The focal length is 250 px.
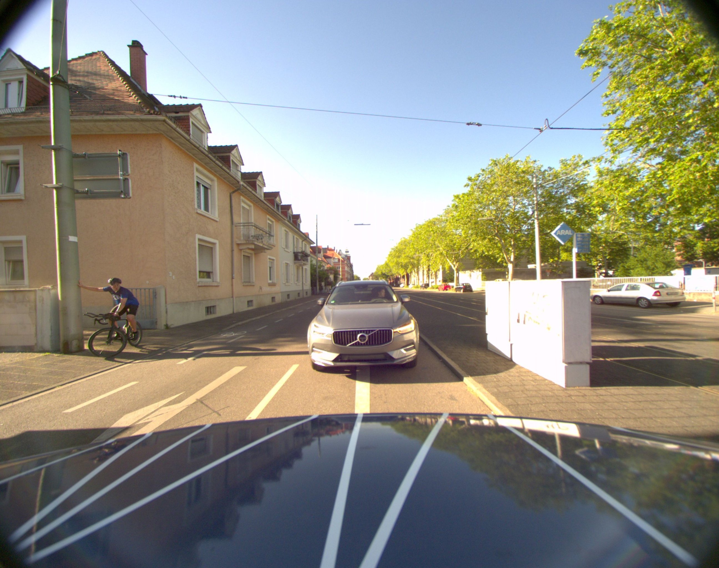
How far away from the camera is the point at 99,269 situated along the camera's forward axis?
9.22 meters

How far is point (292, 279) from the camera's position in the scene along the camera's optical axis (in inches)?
1011

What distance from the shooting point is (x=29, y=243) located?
922cm

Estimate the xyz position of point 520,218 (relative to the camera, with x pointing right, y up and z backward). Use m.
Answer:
(20.15, 8.63, -31.95)

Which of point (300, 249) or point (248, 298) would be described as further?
point (300, 249)

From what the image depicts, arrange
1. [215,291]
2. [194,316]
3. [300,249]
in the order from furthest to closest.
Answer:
[300,249] > [215,291] > [194,316]

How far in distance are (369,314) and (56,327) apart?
744 centimetres

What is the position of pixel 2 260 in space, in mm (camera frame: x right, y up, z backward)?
(-13375, 975, -9419)

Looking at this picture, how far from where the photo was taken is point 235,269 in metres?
14.4

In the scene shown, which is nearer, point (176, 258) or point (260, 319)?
point (176, 258)

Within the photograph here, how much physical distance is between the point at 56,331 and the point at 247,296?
9.84 metres

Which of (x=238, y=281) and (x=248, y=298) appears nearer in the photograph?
(x=238, y=281)

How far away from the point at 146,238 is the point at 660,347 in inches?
598

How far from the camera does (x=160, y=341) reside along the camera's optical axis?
7962 mm

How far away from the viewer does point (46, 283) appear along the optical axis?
9243mm

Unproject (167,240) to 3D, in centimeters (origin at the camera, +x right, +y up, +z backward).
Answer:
(-722, 172, -943)

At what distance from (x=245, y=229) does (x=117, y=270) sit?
7.66 m

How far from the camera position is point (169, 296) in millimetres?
9491

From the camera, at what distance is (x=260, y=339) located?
829 cm

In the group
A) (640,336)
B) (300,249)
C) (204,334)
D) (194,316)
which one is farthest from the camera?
(300,249)

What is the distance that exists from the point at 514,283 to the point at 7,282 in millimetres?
40359

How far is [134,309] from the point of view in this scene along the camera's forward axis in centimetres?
669

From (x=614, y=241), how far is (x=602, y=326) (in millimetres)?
47163
